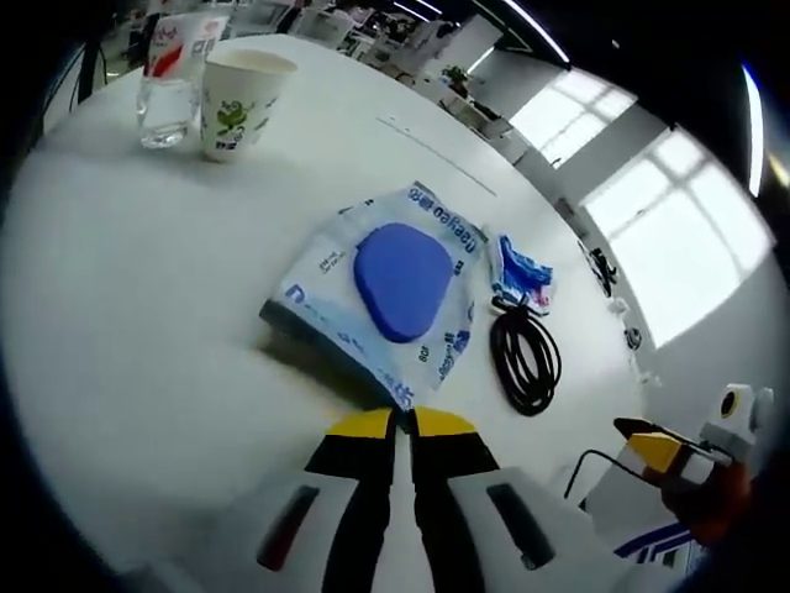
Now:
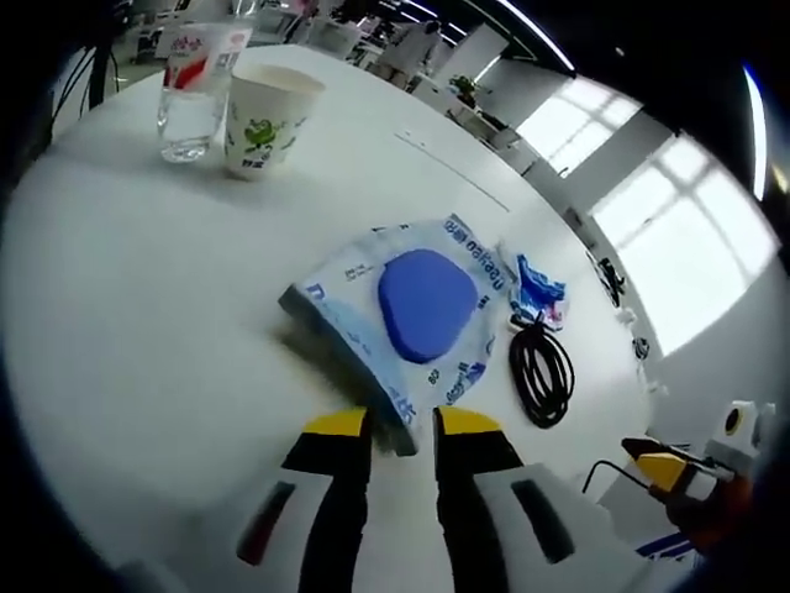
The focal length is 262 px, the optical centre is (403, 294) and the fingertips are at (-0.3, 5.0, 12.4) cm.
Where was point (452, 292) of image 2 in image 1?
[427, 264]
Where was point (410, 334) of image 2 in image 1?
[393, 314]
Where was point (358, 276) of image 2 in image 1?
[332, 266]
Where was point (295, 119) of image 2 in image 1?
[266, 99]
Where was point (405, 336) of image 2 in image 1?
[388, 317]
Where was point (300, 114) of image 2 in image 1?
[270, 94]
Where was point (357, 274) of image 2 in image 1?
[331, 265]
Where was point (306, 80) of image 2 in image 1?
[277, 61]
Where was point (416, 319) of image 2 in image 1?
[397, 298]
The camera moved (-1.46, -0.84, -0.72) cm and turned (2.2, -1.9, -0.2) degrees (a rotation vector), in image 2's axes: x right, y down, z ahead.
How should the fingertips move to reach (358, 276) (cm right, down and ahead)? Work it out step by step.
In image 1: (332, 266)
Lens distortion: too large to triangulate
Depth ≈ 17.2 cm
Right of the camera = (x - centre x) * depth / focal length = (358 - 403) * 17.2 / 262 = -3.0 cm
Down from the camera = (y - centre y) * depth / focal length = (276 - 294) * 17.2 / 262 = -1.2 cm
Offset = (right, down, depth) - fingertips = (-3.0, -1.2, 17.2) - (-0.3, 5.0, 12.4) = (-2.7, -6.2, 4.8) cm
Between the fingers? no
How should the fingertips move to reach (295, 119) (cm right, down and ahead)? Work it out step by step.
In image 1: (266, 99)
Lens distortion: too large to triangulate
Depth ≈ 13.6 cm
Right of the camera ≈ -7.2 cm
Down from the camera ≈ -11.8 cm
Offset = (right, down, depth) - fingertips = (-7.2, -11.8, 13.6) - (-0.3, 5.0, 12.4) = (-6.9, -16.8, 1.2) cm
Between the fingers? no
